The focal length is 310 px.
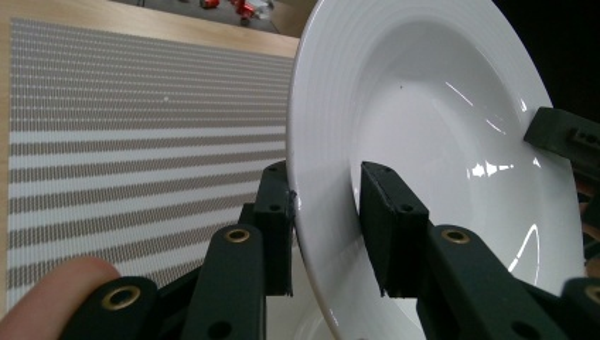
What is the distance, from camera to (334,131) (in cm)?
9.8

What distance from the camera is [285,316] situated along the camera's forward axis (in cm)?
20.1

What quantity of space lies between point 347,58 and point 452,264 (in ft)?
0.26

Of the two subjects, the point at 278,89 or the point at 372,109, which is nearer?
the point at 372,109

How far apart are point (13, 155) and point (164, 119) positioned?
10.6 centimetres

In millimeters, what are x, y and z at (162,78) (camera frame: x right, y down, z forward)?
(-141, -93, 311)

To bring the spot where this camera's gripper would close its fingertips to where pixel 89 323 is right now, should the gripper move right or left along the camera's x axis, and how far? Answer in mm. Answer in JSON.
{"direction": "left", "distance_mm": 45}

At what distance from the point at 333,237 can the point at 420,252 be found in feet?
0.08

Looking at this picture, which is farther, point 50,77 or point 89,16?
point 89,16

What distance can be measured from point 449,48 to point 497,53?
0.04 meters

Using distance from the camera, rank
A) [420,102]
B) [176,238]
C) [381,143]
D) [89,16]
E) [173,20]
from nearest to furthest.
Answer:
[381,143], [420,102], [176,238], [89,16], [173,20]

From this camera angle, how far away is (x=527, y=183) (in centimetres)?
18.8

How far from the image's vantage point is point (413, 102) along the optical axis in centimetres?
17.5

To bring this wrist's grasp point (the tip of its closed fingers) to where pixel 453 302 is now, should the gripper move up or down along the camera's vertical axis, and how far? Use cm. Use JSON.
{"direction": "down", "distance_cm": 1.7}

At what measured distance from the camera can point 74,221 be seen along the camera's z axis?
186 millimetres

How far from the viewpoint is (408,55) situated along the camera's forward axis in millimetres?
166

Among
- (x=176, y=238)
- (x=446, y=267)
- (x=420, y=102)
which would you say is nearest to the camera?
(x=446, y=267)

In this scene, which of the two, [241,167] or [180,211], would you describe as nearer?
[180,211]

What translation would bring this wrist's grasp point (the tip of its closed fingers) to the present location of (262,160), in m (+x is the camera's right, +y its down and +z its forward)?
(-0.045, -0.016, 0.178)

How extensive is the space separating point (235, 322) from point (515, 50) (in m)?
0.23

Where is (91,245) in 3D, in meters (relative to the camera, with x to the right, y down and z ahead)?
(-0.124, 0.045, 0.181)

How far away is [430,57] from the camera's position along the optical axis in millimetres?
173

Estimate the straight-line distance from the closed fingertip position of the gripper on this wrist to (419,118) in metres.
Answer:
0.09

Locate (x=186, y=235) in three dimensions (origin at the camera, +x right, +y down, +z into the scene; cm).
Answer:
(-7.8, 4.5, 20.9)

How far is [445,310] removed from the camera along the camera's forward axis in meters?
0.07

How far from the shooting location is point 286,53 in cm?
47.8

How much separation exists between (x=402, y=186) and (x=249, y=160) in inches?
8.35
